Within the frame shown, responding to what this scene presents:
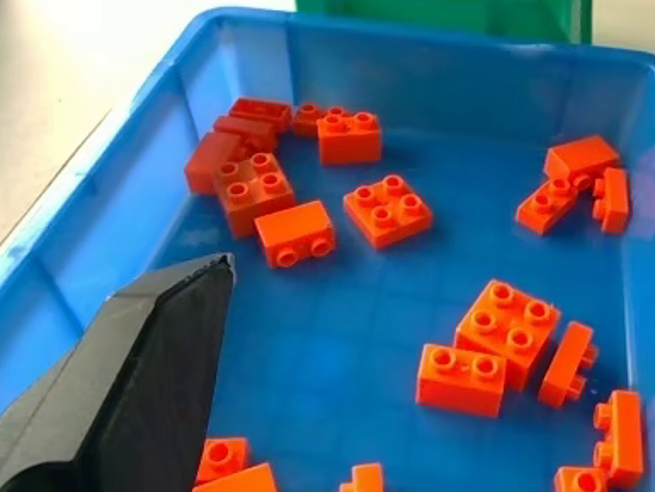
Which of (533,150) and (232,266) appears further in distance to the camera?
(533,150)

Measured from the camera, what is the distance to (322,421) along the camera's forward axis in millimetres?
241

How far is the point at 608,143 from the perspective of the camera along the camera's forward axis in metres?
0.313

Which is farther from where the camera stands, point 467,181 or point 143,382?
point 467,181

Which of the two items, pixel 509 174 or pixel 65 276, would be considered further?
pixel 509 174

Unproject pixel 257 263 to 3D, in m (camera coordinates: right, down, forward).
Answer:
(-0.029, 0.007, 0.292)

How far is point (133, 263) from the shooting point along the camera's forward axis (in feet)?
0.933

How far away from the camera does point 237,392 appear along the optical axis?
25.2 centimetres

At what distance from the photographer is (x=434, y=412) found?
9.30 inches

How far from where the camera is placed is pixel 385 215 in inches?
11.42

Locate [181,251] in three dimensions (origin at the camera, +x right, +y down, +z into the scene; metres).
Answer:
(-0.063, 0.002, 0.300)

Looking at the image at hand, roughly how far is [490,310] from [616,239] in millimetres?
84

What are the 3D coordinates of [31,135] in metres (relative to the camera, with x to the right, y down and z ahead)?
(-0.155, -0.058, 0.371)

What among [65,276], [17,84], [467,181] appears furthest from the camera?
[17,84]

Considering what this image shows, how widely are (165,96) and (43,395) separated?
9.69 inches

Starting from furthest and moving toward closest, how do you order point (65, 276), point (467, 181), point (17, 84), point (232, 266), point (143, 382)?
point (17, 84), point (467, 181), point (65, 276), point (232, 266), point (143, 382)

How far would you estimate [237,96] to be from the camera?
1.154 feet

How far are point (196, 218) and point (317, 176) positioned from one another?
0.195 ft

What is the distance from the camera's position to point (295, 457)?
23.2cm

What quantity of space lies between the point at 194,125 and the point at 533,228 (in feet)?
0.535

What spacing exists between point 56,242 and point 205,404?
0.166m

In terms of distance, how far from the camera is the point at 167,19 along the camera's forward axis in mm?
447
